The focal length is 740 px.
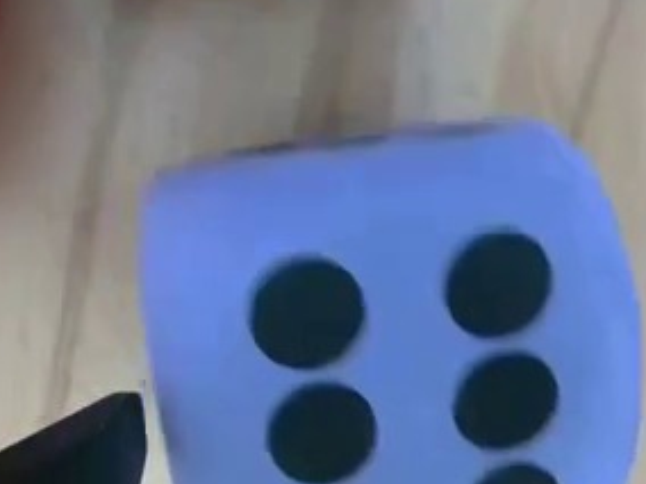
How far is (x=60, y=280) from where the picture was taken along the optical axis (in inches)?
7.17

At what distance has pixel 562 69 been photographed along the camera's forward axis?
0.619 ft

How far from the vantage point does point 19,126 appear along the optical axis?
6.87 inches

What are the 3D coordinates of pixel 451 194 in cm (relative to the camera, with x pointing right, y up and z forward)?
(1.7, 0.6, 10.0)

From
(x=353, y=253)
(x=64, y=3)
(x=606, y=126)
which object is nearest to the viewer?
(x=353, y=253)

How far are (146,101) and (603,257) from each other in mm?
116

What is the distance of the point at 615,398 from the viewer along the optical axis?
0.348 feet

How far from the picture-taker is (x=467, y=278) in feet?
0.327

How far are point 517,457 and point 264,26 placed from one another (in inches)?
4.67

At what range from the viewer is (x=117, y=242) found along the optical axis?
0.599 ft

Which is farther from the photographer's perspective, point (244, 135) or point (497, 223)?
point (244, 135)

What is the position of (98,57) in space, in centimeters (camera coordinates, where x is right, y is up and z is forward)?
(-5.2, 4.3, 17.5)

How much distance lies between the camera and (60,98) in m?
0.175

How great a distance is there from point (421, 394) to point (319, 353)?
0.60 inches

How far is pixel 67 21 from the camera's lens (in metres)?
0.173

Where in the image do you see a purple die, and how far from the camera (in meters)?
(383,362), 0.099 meters

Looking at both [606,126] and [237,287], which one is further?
[606,126]
